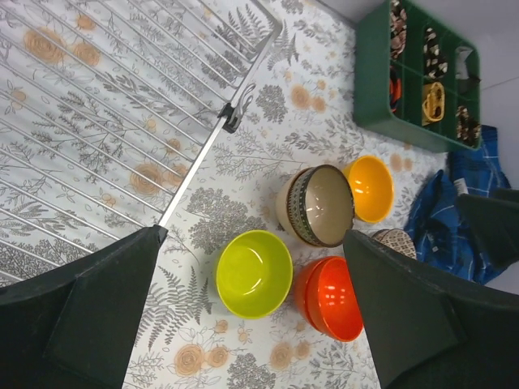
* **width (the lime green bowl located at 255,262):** 103 mm
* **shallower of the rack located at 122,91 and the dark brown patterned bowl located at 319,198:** the rack
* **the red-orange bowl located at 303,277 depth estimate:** 448 mm
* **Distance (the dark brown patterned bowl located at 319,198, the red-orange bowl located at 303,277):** 113 mm
